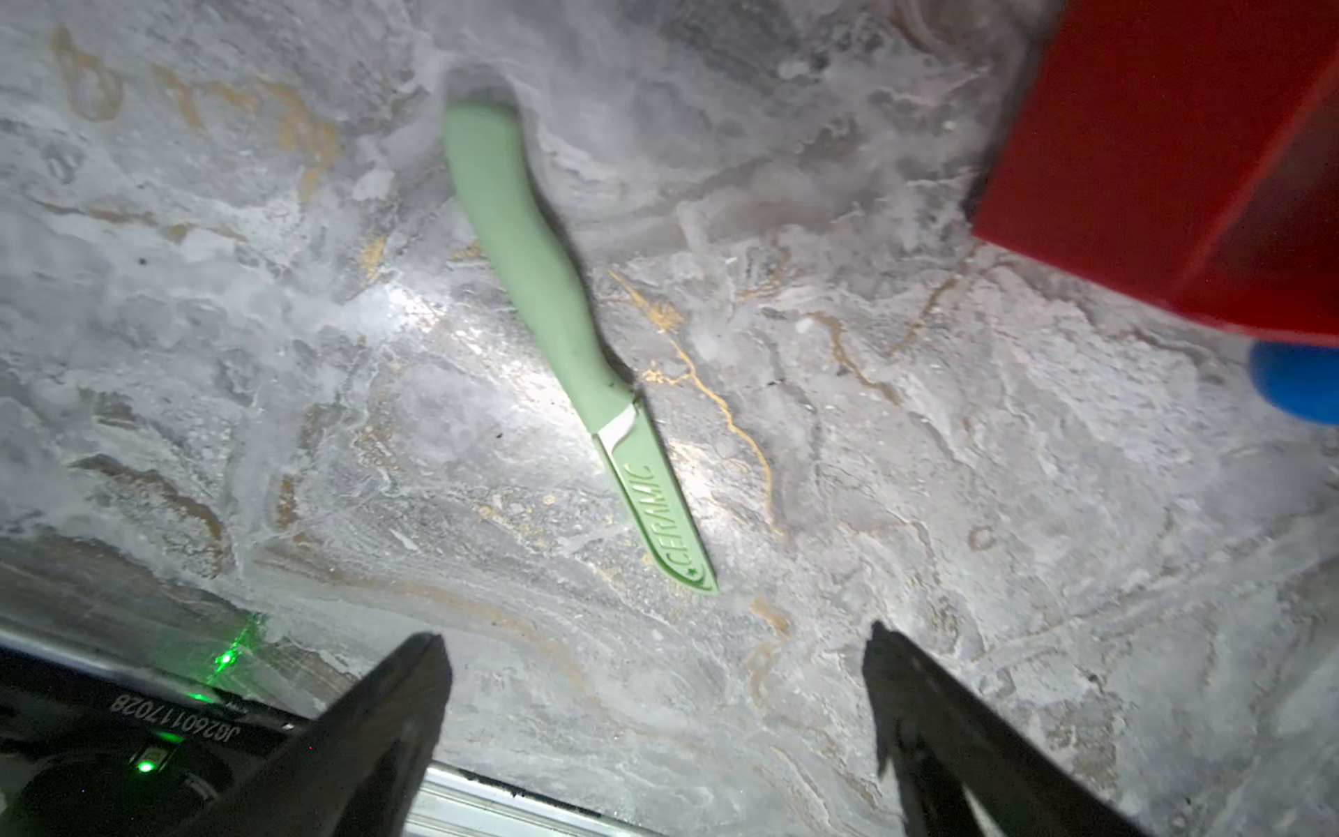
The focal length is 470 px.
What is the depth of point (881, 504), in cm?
17.9
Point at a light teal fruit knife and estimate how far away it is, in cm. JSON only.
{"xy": [485, 146], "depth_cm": 11.6}
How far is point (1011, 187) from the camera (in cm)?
11.7
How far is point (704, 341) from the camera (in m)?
0.145
